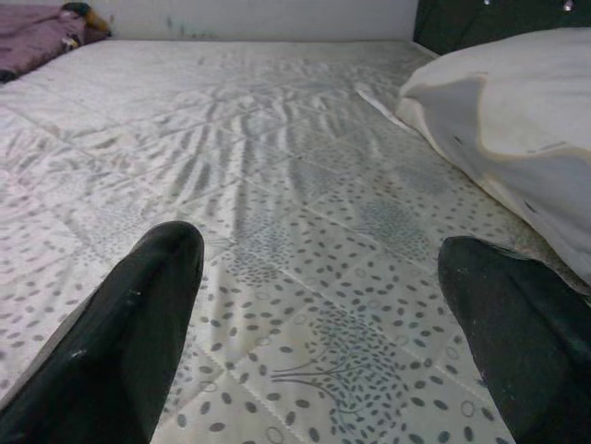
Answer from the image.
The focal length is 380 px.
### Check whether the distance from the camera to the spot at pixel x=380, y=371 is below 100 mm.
no

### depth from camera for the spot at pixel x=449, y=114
523 mm

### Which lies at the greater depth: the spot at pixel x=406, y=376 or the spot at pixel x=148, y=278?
the spot at pixel x=406, y=376

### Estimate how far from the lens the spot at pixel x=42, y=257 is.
347 mm

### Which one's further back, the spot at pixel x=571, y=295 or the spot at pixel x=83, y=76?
the spot at pixel x=83, y=76

